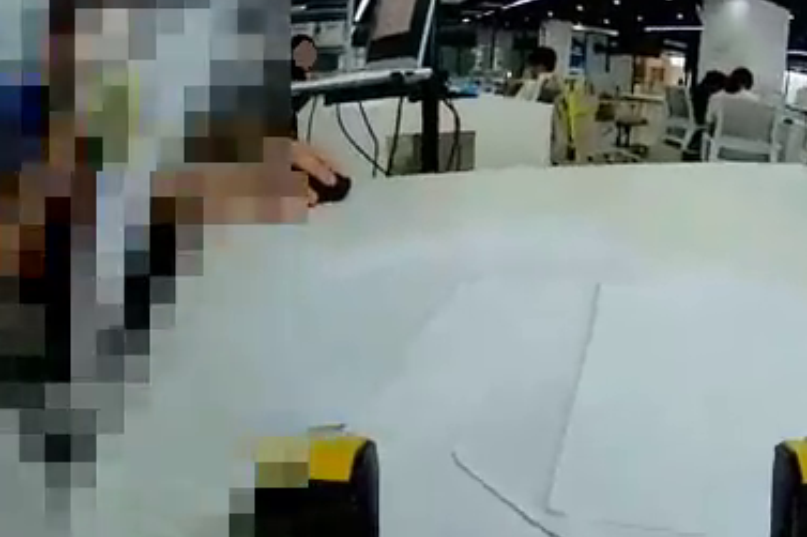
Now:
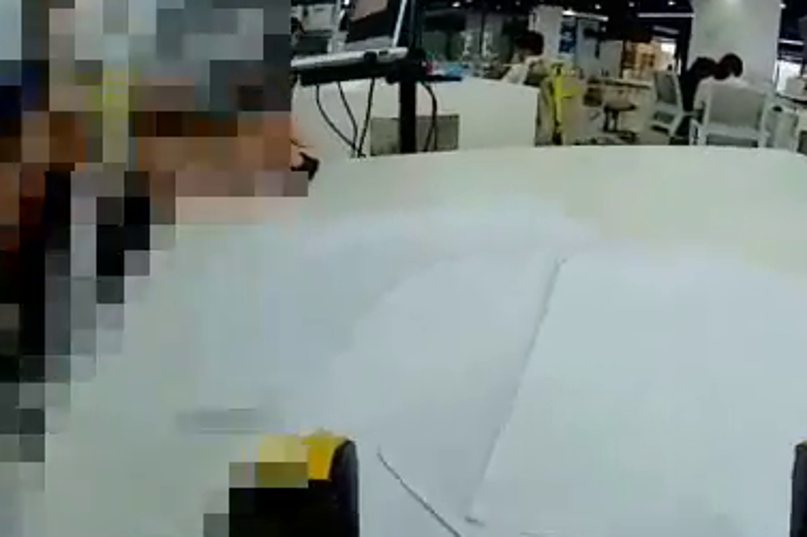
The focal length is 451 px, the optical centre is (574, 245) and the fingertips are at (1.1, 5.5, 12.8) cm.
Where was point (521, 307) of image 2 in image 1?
[557, 326]
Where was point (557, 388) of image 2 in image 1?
[608, 398]
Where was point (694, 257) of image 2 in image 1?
[721, 273]
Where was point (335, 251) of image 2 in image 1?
[375, 273]
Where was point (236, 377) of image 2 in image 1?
[301, 402]
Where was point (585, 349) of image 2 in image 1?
[628, 363]
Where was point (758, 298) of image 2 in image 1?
[783, 310]
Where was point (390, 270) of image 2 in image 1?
[426, 292]
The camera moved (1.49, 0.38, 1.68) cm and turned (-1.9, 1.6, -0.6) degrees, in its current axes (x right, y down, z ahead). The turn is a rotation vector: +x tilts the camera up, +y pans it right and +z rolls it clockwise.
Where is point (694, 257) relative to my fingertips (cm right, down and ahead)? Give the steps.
Same point in image 1: (721, 273)
Lens distortion: too large to triangulate
Depth ≈ 33.6 cm
Right of the camera ≈ 9.2 cm
Down from the camera ≈ 1.0 cm
Offset = (right, down, depth) - fingertips = (9.2, 1.0, 33.6) - (1.1, 5.5, 12.8) = (8.1, -4.5, 20.8) cm
If I closed now, would that point be between the fingertips? no
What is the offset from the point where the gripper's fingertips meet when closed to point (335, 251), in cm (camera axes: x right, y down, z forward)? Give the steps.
Same point in image 1: (375, 273)
Lens distortion: too large to triangulate
Depth ≈ 29.1 cm
Right of the camera ≈ -17.2 cm
Down from the camera ≈ 0.5 cm
Offset = (right, down, depth) - fingertips = (-17.2, 0.5, 29.1) - (1.1, 5.5, 12.8) = (-18.3, -5.0, 16.3) cm
If I closed now, would that point be between the fingertips? no
